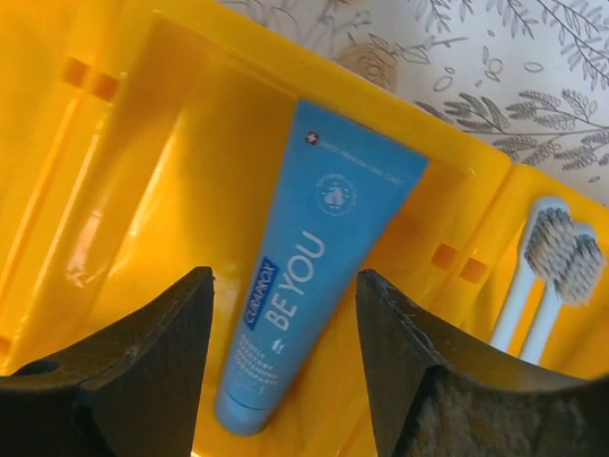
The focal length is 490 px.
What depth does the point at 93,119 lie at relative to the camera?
13.7cm

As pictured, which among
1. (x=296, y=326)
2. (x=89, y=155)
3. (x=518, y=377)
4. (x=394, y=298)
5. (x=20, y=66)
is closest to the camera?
(x=518, y=377)

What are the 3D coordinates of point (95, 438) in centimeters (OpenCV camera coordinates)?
(-2.6, 2.7, 6.1)

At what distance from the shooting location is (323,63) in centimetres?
13.6

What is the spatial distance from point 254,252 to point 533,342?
0.12 meters

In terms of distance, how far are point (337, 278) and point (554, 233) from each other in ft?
0.22

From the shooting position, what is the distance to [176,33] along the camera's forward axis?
139 mm

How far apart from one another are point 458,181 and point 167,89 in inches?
4.37

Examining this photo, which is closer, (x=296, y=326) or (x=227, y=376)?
(x=296, y=326)

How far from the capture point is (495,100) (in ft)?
0.71

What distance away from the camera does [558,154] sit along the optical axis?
22.1cm

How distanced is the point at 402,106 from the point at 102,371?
0.11m

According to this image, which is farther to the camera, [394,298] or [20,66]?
[20,66]

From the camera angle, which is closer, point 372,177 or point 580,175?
point 372,177

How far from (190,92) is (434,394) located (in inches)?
6.61

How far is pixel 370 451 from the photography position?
0.17 meters

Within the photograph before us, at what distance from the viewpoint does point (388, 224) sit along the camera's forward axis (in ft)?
0.52

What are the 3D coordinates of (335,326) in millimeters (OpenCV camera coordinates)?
(11, 37, 188)

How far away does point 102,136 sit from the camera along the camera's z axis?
0.14 m

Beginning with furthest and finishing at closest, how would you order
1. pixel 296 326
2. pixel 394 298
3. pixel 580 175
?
pixel 580 175
pixel 296 326
pixel 394 298

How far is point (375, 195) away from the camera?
5.98 inches

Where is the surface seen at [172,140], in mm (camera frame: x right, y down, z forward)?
(-58, -38, 211)

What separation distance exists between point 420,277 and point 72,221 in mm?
108
